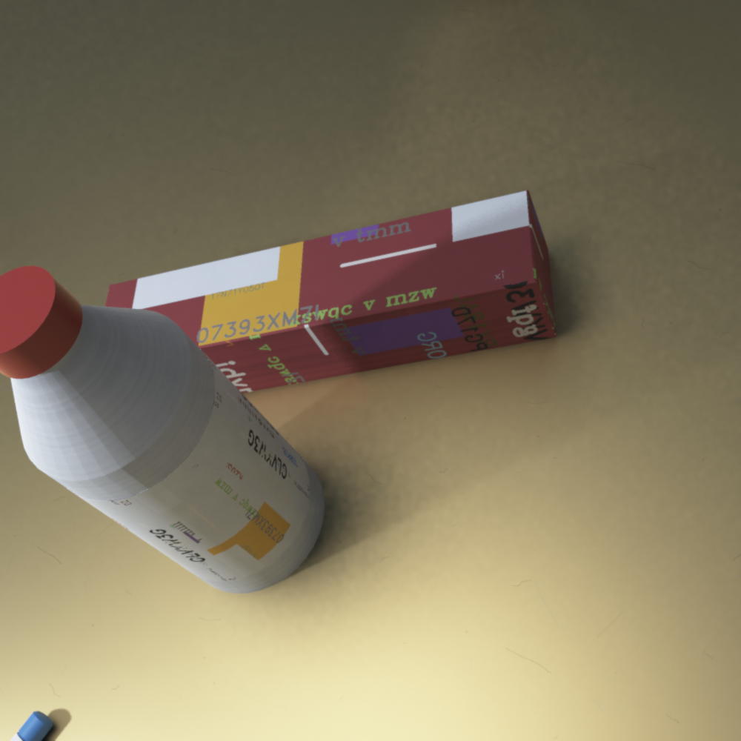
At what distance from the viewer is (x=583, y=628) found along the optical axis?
322 millimetres

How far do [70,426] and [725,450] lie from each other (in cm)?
21.9

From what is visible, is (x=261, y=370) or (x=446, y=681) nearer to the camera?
(x=446, y=681)

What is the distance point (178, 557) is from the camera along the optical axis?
345 mm

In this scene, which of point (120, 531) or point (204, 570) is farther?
point (120, 531)

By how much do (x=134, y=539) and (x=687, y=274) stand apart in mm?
251

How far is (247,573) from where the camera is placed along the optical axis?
35.8 cm

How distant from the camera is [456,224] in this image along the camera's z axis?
379 millimetres

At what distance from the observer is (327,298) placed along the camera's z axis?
0.383 meters

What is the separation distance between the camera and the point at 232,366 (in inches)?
16.01

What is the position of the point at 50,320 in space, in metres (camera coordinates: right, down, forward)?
(-0.088, -0.014, 0.262)

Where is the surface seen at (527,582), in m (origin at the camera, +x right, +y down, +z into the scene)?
(0.055, 0.074, 0.337)

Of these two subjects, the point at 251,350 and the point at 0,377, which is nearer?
the point at 251,350

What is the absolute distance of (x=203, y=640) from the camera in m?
0.370

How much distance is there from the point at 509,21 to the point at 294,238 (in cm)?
15.9

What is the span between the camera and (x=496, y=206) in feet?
1.237

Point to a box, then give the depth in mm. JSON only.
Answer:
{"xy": [364, 296], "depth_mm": 377}

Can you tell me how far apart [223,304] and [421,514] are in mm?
121
